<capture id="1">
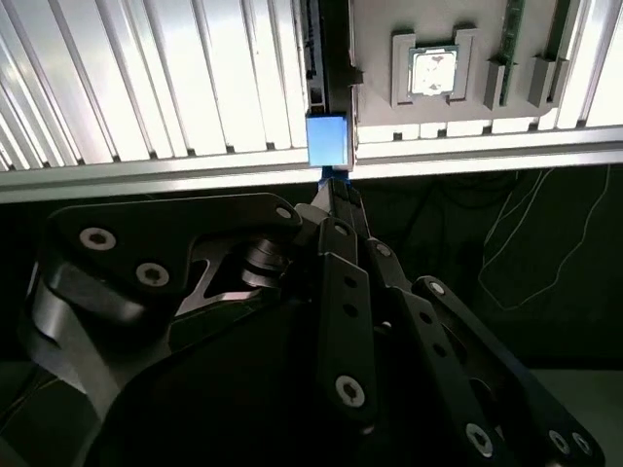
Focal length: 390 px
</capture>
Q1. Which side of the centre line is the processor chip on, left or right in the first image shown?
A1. right

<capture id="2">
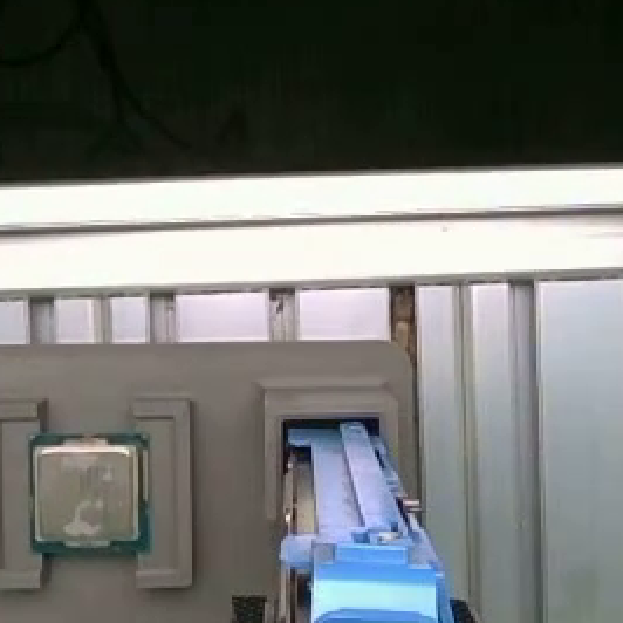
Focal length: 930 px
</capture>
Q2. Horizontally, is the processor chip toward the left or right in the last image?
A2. left

